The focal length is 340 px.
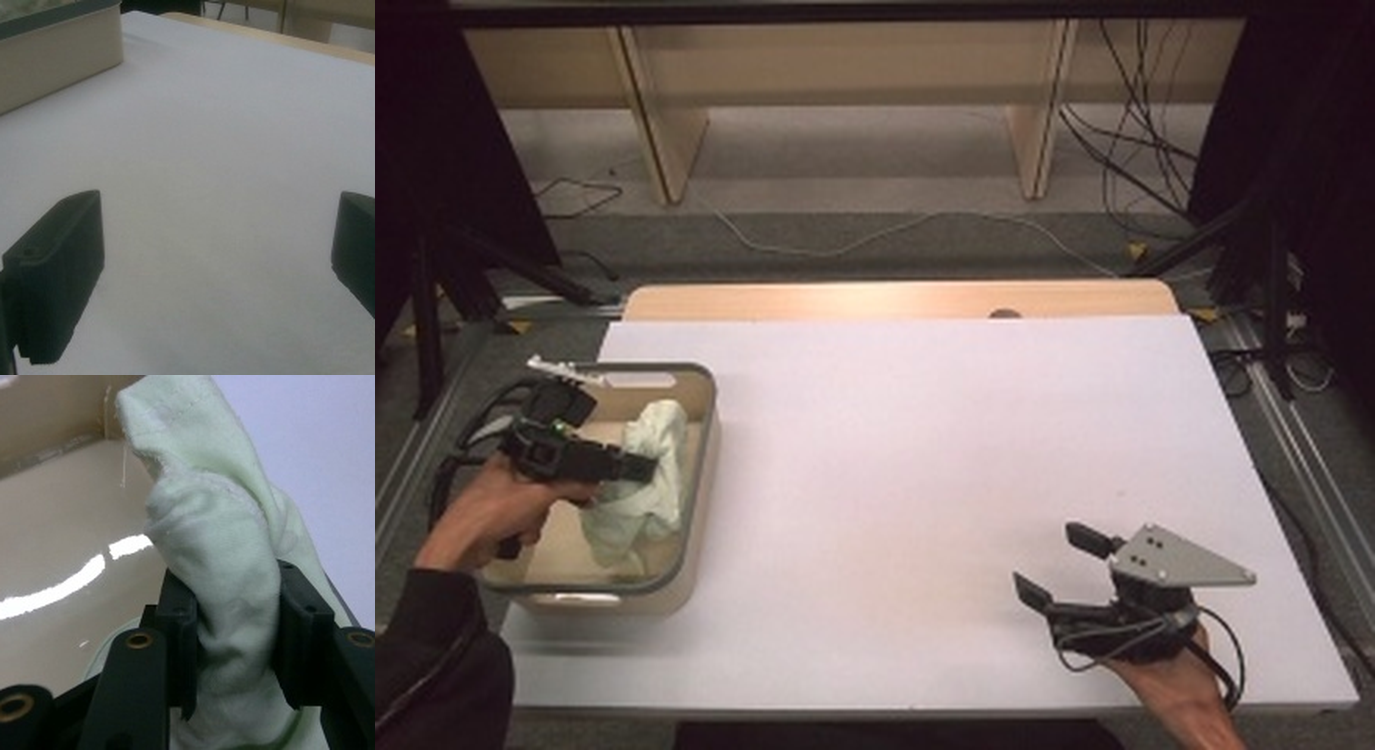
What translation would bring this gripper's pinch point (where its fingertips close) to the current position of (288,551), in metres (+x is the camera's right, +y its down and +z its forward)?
(0.022, -0.012, 0.007)

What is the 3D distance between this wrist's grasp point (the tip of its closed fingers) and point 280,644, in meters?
0.03

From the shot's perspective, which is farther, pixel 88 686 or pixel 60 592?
pixel 60 592

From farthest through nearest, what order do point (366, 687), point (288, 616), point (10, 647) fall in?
point (10, 647) > point (288, 616) > point (366, 687)

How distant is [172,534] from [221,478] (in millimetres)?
21

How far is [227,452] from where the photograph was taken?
9.3cm

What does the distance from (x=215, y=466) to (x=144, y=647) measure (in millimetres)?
53

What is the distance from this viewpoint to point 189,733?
4.05 inches

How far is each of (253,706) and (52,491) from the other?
0.636ft

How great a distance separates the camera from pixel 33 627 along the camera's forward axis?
0.21m

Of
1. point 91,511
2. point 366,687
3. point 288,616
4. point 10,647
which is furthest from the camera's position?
point 91,511

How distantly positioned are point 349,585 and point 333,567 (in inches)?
0.67

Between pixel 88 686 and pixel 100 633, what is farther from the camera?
pixel 100 633

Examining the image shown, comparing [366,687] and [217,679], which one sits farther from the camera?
[217,679]

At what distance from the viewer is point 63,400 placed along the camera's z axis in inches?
7.90

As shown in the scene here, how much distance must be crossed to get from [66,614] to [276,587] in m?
0.16

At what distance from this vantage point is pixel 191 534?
0.09 metres

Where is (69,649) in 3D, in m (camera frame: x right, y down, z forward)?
(-0.071, 0.052, 0.208)

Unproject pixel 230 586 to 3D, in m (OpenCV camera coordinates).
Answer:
(0.011, 0.006, 0.086)

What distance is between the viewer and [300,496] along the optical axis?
25.7 cm

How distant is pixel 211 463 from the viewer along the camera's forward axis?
94mm

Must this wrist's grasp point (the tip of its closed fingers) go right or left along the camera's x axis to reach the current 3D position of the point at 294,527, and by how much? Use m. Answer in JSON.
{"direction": "right", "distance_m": 0.025}

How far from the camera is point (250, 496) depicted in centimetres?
9.6

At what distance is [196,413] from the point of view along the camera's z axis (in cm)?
9.1

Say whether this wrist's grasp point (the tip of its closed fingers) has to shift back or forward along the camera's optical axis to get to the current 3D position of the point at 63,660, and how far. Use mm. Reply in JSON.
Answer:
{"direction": "forward", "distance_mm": 93}

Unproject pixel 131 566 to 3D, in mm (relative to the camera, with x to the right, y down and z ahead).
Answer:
(-36, 3, 226)

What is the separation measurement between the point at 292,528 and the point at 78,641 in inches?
5.86
